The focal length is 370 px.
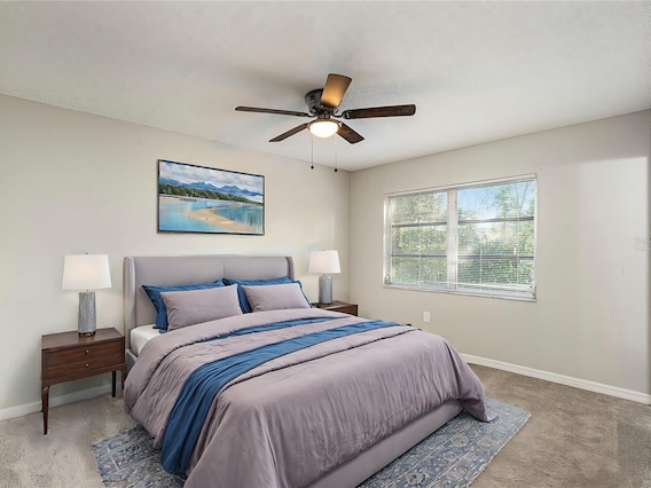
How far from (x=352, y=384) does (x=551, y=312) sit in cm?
271

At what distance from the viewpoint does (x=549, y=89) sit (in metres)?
2.86

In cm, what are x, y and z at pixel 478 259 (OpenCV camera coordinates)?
(177, 18, 437)

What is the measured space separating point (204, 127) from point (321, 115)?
1516 mm

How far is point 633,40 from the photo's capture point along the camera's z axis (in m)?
2.20

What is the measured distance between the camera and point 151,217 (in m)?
3.60

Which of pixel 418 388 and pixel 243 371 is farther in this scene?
pixel 418 388

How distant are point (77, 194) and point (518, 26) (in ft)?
11.4

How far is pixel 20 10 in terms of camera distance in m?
1.83

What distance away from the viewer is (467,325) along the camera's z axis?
4399mm

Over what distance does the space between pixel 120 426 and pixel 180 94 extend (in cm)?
256

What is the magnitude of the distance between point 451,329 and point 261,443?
11.2 ft

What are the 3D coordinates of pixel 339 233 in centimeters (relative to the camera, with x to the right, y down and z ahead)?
(21, -16, 553)

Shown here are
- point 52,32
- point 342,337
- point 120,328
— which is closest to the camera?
point 52,32

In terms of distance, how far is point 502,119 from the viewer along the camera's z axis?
3483 millimetres

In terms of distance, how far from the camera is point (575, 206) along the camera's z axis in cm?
365

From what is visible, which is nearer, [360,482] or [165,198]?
[360,482]

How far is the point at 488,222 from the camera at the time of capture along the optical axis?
4.29 meters

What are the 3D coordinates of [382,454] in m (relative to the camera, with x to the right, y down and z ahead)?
(0.33, 1.24, 2.19)

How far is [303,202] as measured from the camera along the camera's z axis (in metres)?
4.99

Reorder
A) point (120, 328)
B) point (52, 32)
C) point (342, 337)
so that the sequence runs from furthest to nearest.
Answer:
point (120, 328)
point (342, 337)
point (52, 32)

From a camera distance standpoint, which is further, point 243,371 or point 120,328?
point 120,328

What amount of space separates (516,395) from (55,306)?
13.4ft
